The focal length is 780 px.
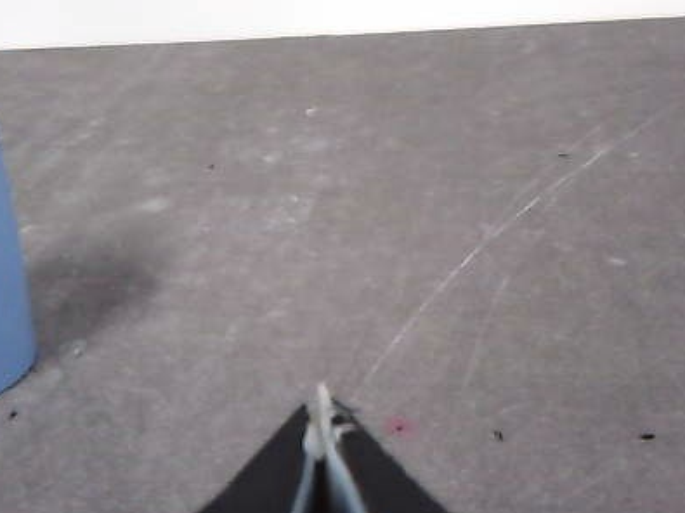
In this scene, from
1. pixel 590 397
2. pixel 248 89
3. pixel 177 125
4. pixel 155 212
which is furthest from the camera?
pixel 248 89

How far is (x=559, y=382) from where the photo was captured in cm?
31.6

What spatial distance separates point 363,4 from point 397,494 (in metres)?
0.671

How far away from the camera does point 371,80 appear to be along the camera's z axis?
63.1cm

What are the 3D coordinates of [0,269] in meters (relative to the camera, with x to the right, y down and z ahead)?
(-0.123, 0.005, 0.279)

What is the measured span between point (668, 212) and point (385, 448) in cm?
22.5

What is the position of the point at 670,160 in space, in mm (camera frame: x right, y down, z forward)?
(194, -57, 472)

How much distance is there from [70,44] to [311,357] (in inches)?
21.54

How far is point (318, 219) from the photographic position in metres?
0.445

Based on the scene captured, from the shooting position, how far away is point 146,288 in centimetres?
39.7

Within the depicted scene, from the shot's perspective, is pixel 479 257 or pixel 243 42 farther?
pixel 243 42

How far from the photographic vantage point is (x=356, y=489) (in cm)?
9.7

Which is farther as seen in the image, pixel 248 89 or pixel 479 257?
pixel 248 89

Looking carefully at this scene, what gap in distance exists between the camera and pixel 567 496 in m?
0.268

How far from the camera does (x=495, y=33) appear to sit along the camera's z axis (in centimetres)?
71.0

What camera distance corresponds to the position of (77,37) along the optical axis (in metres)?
0.751

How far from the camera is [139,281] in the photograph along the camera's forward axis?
1.320 ft

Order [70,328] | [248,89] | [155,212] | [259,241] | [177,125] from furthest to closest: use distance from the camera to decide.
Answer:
1. [248,89]
2. [177,125]
3. [155,212]
4. [259,241]
5. [70,328]

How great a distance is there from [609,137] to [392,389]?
0.270 meters

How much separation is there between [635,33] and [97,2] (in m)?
0.481

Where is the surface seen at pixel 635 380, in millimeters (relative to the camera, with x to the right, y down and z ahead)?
(116, 49, 314)

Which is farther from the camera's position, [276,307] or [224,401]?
[276,307]

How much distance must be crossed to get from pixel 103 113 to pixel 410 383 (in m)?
0.394
